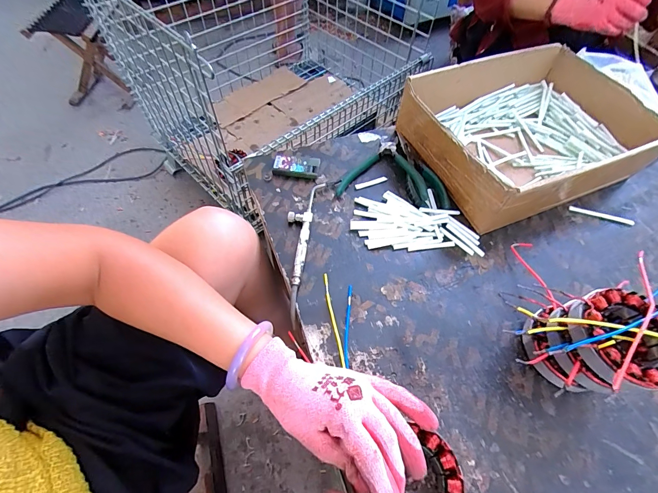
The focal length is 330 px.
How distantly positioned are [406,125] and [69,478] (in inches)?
23.64

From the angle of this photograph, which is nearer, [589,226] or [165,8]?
[589,226]

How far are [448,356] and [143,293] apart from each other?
316 millimetres

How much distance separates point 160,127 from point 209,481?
3.513 feet

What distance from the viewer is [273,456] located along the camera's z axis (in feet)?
2.559

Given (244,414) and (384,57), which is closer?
(244,414)

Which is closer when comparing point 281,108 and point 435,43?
point 435,43

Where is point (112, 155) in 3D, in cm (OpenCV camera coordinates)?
(-91.0, -38.4, 137.6)

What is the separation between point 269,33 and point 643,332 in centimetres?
158.6

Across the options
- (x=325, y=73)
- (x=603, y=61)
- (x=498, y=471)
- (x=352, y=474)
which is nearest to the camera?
(x=352, y=474)

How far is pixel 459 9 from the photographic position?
3.061ft

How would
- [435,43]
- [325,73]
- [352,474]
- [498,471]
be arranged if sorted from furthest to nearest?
[325,73]
[435,43]
[498,471]
[352,474]

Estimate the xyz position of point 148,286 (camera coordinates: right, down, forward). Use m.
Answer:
(-0.164, 0.037, 0.298)

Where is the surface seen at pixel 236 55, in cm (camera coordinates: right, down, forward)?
(-38.6, -79.8, 136.8)

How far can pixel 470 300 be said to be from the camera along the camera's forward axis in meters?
0.398

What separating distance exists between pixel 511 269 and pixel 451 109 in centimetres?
29.2

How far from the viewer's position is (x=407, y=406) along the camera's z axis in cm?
28.6

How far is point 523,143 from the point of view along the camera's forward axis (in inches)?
21.37

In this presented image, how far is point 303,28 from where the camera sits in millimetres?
1481

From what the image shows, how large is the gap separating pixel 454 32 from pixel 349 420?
113.7cm

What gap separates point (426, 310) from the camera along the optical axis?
38.7 cm

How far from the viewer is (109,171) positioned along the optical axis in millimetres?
1267

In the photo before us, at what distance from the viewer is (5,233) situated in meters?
0.248
